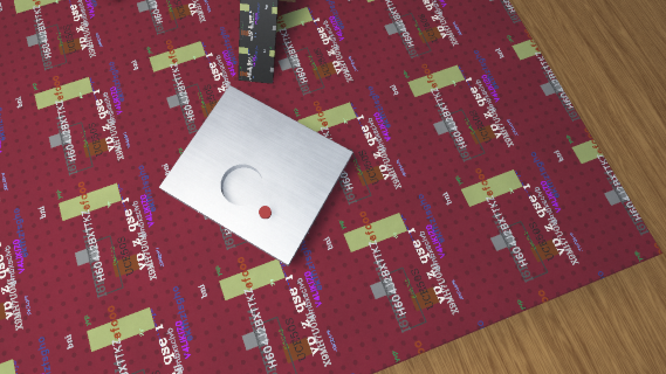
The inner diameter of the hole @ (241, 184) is 4.8 cm.
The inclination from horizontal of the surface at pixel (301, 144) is 0°.
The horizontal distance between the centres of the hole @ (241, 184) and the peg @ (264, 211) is 4.3 cm.
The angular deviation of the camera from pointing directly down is 14°.
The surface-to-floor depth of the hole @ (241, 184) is 1.5 cm.
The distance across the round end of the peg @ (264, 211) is 1.4 cm.
